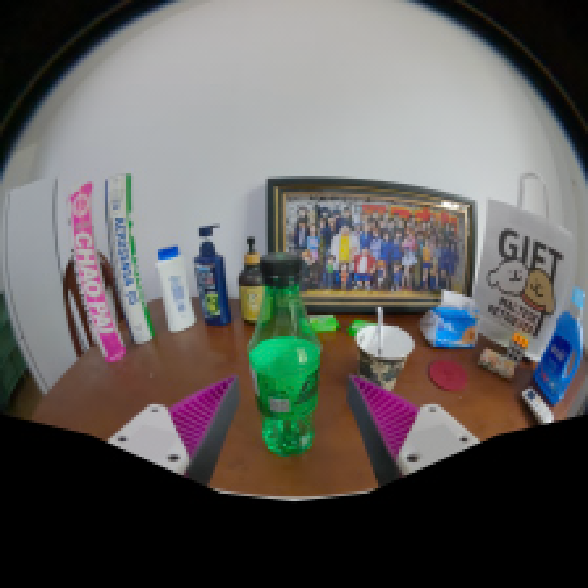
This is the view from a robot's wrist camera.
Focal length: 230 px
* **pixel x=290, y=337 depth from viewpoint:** 17.8 cm.
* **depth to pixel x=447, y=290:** 57.6 cm.
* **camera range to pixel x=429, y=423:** 7.9 cm.
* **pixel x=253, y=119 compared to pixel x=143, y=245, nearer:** Pixel x=253, y=119.
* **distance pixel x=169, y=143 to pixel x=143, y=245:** 37.0 cm.
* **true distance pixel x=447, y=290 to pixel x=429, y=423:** 63.9 cm.
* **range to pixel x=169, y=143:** 53.9 cm.
